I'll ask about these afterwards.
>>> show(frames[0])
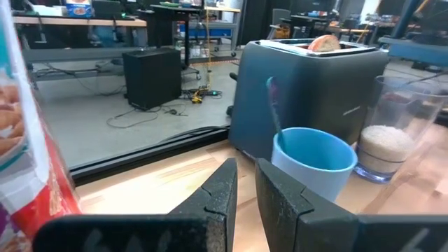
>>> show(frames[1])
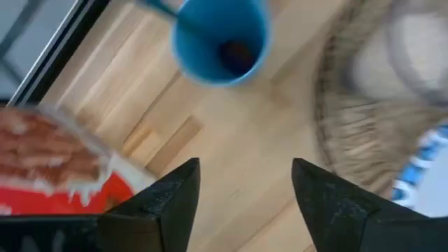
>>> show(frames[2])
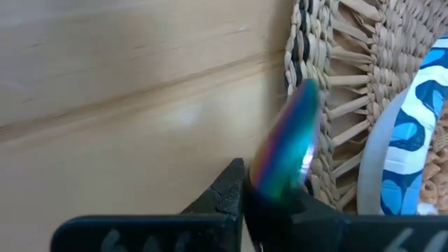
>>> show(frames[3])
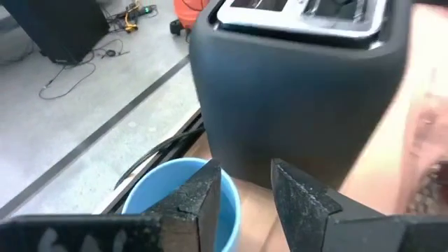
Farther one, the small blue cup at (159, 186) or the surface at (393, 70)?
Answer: The small blue cup at (159, 186).
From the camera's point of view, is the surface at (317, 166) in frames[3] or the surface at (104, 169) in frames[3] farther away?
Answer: The surface at (104, 169) in frames[3].
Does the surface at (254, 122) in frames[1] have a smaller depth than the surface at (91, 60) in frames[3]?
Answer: Yes.
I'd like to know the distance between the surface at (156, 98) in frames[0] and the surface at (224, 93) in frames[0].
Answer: 0.95 meters.
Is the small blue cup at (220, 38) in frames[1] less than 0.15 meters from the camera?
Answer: No.
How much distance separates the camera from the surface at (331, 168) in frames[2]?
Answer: 0.12 meters.
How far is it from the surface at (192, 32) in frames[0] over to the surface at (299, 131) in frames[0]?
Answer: 3.55 meters.
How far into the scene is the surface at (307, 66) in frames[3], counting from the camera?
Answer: 0.12 meters.
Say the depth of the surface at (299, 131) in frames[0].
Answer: 0.26 meters.
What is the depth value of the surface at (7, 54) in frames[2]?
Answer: 0.07 meters.
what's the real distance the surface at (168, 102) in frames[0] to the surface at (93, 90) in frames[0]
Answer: 0.93 meters.
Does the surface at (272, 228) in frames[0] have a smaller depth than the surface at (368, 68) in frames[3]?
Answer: Yes.
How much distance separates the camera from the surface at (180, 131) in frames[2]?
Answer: 0.10 meters.
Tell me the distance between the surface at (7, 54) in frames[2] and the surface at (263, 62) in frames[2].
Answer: 0.10 meters.
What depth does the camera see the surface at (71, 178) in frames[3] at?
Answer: 1.30 meters.
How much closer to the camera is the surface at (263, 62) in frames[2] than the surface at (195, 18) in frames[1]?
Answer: 0.08 meters.
